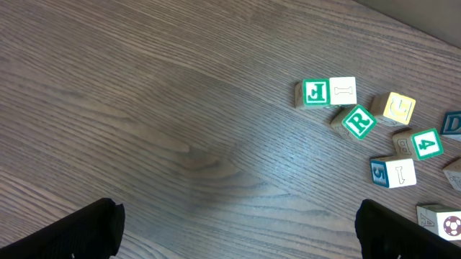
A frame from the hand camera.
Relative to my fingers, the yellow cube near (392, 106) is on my right.
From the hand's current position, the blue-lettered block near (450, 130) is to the right.
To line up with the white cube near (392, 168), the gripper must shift right.
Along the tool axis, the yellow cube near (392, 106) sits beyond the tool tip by seven inches.
